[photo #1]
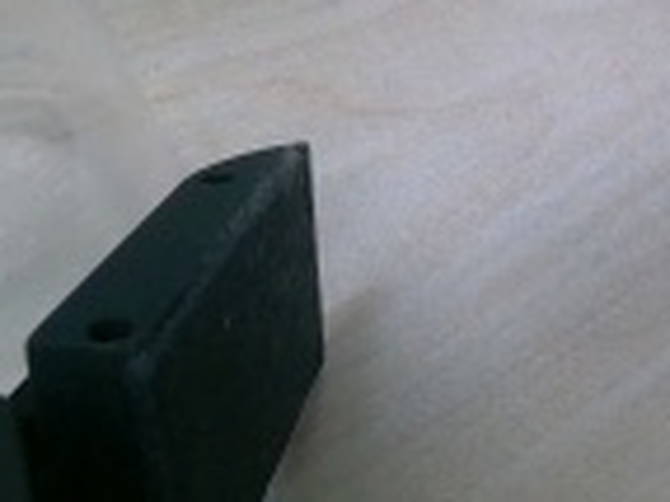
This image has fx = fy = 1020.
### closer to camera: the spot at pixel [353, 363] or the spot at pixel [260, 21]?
The spot at pixel [353, 363]

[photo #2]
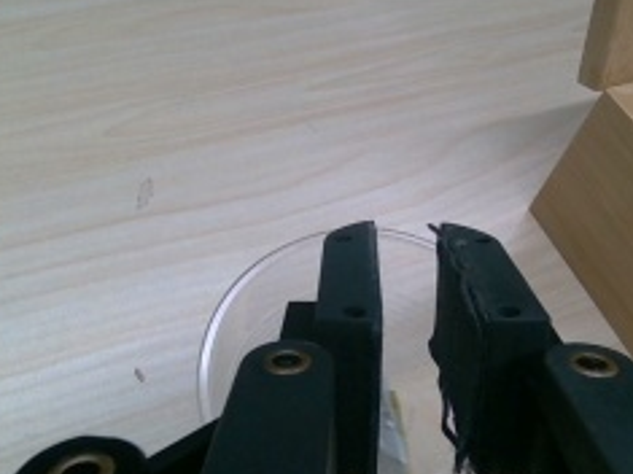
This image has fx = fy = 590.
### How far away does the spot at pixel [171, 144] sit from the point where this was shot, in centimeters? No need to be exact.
28 cm

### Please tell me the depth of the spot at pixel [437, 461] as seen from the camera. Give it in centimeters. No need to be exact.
20 cm

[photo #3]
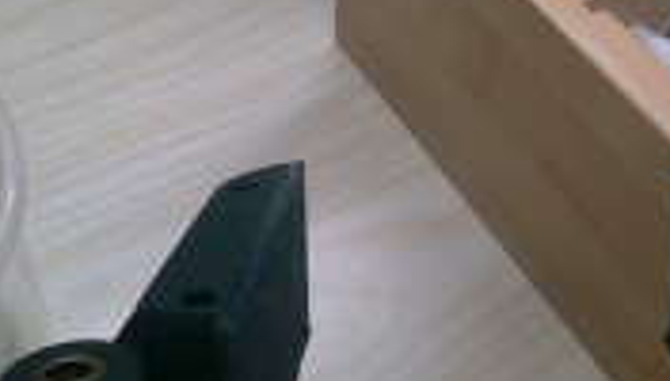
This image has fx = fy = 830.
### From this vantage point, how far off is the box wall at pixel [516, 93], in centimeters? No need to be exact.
18 cm

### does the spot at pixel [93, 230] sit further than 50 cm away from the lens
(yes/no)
No

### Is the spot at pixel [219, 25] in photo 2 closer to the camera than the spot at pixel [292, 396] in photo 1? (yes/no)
No

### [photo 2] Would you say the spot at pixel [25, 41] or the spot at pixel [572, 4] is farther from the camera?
The spot at pixel [572, 4]

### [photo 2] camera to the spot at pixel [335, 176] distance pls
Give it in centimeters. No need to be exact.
27 cm

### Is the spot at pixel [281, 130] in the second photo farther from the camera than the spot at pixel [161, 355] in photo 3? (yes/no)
Yes

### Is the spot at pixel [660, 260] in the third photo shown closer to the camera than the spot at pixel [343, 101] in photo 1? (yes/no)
No

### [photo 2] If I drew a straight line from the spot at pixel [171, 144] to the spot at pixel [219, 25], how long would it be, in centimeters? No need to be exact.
9 cm

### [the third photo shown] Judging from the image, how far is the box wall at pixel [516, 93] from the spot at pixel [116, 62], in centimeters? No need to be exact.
13 cm

